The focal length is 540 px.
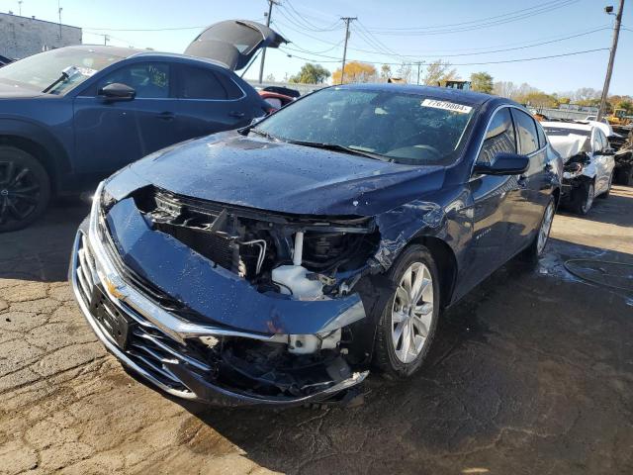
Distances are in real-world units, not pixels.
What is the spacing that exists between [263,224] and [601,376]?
8.40ft

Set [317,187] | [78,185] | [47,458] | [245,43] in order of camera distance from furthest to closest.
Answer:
[245,43] > [78,185] > [317,187] > [47,458]

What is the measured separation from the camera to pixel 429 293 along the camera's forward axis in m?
3.24

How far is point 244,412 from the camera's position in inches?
110

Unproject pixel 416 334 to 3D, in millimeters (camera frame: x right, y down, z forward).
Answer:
(596, 578, 3213)

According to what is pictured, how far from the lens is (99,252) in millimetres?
2771

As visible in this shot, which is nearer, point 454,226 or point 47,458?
point 47,458

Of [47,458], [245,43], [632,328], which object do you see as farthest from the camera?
[245,43]

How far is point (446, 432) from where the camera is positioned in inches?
110

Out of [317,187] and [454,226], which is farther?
[454,226]

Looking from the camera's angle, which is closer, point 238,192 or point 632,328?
point 238,192

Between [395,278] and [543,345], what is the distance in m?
1.84

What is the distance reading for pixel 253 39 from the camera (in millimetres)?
8828

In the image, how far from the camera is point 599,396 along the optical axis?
3340 millimetres

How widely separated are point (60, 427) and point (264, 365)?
105 cm

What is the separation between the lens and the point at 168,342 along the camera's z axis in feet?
7.86

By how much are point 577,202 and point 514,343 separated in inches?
258

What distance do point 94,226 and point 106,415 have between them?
40.2 inches

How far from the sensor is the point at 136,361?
249 cm

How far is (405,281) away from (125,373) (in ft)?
5.44

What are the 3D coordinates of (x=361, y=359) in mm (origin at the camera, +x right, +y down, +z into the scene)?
(222, 602, 2668)

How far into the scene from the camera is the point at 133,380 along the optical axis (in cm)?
300

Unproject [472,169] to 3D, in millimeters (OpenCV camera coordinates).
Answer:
(1034, -450, 3592)
